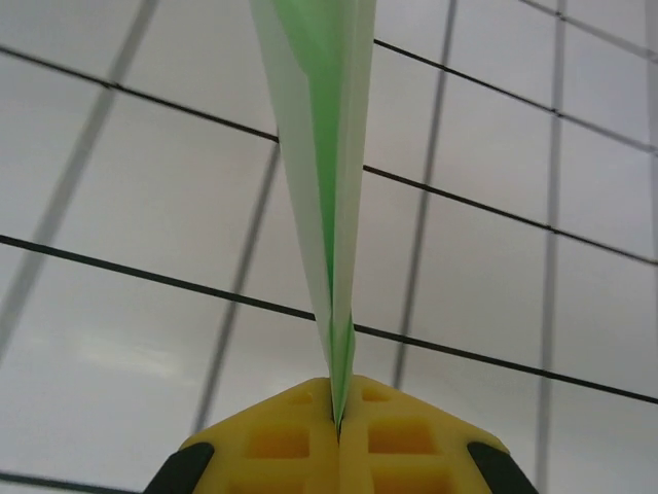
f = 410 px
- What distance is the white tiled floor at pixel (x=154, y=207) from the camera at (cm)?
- I'd estimate 22.1 cm.
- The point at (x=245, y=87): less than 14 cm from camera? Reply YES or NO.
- NO.
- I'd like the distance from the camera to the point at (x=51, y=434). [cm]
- Roughly 18.4 cm from the viewpoint.
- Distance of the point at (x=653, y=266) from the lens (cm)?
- Roughly 30.3 cm.
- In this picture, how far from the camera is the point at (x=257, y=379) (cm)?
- Approximately 21.3 cm.
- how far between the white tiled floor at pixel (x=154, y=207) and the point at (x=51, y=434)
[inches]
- I get 4.7 in.
